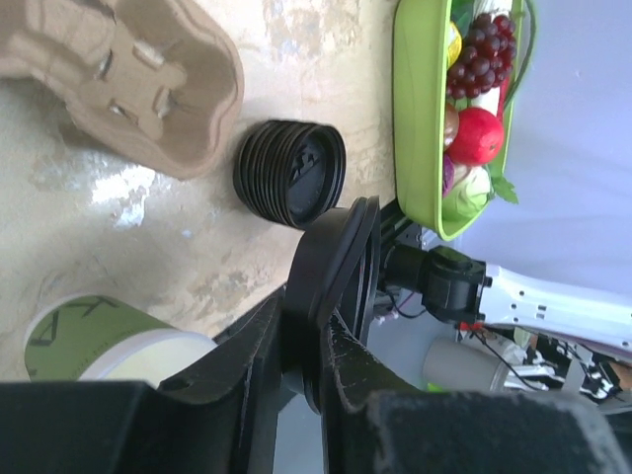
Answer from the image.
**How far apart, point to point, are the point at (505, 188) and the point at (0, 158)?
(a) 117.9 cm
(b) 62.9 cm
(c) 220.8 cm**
b

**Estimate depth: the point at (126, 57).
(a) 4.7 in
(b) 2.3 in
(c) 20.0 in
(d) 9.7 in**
d

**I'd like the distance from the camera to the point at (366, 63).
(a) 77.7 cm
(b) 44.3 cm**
b

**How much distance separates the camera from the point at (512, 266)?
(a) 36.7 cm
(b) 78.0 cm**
b

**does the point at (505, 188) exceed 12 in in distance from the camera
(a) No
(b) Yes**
b

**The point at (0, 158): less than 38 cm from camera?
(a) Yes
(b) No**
a

